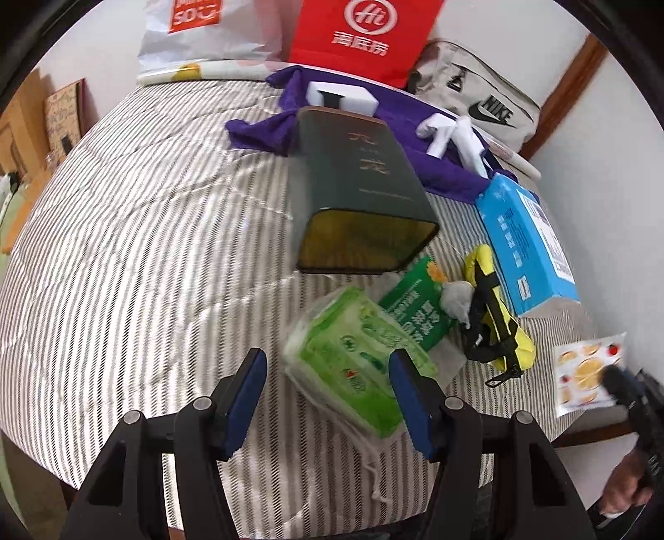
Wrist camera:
**Question:** Find the distance between the striped bed at (137, 257) and the camera.
Options: 1.5 inches | 0.8 inches | 2.9 inches | 5.5 inches
**Answer:** 5.5 inches

**Question:** How far away does point (136, 377) sit from the point where this was shot?
Options: 2.6 inches | 4.4 inches
**Answer:** 4.4 inches

**Question:** Find the distance between the crumpled white wad at (457, 297) and the striped bed at (137, 257).
Options: 18.7 inches | 12.9 inches | 8.9 inches | 27.0 inches
**Answer:** 8.9 inches

